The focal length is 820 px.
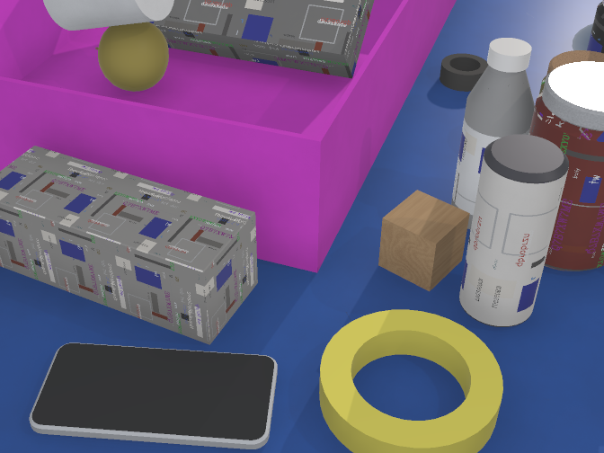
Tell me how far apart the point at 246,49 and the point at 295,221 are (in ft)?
1.07

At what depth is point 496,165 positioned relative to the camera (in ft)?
1.71

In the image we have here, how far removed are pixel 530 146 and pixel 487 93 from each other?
0.302 feet

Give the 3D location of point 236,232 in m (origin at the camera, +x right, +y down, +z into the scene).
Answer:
(-0.045, 0.004, 0.567)

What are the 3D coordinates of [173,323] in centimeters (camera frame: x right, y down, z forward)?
(-9.1, 6.8, 58.2)

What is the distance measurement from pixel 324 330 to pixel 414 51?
0.37m

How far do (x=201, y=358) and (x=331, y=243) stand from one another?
159 millimetres

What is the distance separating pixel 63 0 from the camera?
77.5 centimetres

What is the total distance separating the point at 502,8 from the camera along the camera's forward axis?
102.7 cm

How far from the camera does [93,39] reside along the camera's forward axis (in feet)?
3.12

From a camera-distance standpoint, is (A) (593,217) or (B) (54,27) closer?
(A) (593,217)

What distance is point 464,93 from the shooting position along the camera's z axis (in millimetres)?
861

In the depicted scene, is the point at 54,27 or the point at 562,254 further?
the point at 54,27

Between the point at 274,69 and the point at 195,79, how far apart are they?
8.7cm

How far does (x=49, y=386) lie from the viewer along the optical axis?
1.761ft

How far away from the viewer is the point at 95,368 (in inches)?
21.61

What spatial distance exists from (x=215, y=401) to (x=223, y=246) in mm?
102

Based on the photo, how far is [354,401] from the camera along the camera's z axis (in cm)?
51.0

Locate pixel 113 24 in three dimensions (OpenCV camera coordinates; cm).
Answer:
(-18.2, -19.5, 79.3)

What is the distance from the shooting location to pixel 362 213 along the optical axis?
0.70 metres
